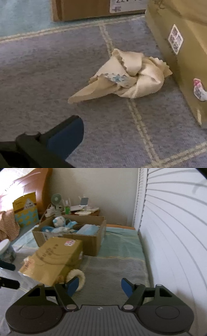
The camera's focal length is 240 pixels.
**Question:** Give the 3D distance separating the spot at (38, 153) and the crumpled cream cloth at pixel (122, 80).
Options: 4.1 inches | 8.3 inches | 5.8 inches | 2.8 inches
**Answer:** 4.1 inches

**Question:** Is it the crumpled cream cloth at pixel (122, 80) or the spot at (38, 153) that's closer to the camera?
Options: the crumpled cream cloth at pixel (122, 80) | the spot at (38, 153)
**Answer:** the spot at (38, 153)

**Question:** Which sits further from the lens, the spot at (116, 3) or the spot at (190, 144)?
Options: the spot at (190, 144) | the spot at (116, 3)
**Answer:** the spot at (116, 3)

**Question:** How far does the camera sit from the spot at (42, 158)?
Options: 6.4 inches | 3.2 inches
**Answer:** 3.2 inches

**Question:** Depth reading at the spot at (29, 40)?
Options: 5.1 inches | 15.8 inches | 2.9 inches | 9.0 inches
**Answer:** 9.0 inches

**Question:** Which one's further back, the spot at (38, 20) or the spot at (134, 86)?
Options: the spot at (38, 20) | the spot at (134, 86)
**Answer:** the spot at (38, 20)

